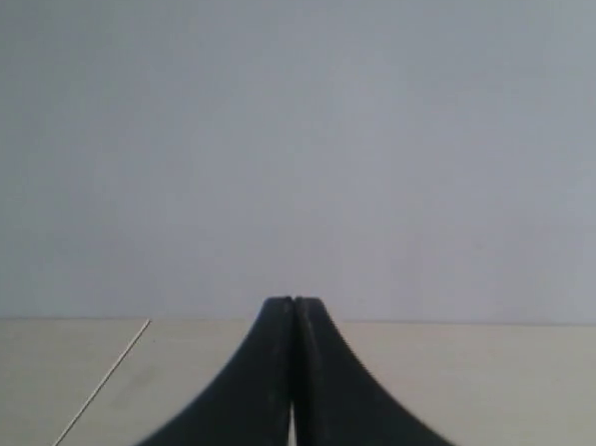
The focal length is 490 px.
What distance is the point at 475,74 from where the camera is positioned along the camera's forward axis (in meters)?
0.61

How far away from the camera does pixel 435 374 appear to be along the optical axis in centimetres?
65.1

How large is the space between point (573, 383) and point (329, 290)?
0.33 m

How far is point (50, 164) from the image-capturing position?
0.73m

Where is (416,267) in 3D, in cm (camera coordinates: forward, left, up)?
(72.7, -17.3, -6.5)

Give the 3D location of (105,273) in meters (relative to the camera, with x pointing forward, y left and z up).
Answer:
(0.789, 0.306, -0.080)

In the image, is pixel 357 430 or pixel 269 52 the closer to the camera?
pixel 357 430

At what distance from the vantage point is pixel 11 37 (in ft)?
2.14

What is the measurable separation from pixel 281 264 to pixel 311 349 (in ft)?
2.17

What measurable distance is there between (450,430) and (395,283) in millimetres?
227

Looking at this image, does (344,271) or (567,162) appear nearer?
(567,162)

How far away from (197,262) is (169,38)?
0.33m

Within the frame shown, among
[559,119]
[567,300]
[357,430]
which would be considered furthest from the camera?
[567,300]

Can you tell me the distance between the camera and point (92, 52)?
649mm

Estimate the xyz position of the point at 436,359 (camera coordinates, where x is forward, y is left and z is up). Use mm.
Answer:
(679, -186, -184)

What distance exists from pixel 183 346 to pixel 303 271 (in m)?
0.21

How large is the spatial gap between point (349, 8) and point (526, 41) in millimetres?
214

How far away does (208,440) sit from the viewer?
0.209 ft

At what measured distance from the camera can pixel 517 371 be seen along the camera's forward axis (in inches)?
25.44

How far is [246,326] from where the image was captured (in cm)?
78.6

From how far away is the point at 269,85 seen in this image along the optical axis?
2.102 ft

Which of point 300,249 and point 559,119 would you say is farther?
point 300,249

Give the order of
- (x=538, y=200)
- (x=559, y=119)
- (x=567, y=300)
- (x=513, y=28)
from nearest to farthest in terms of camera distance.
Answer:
1. (x=513, y=28)
2. (x=559, y=119)
3. (x=538, y=200)
4. (x=567, y=300)
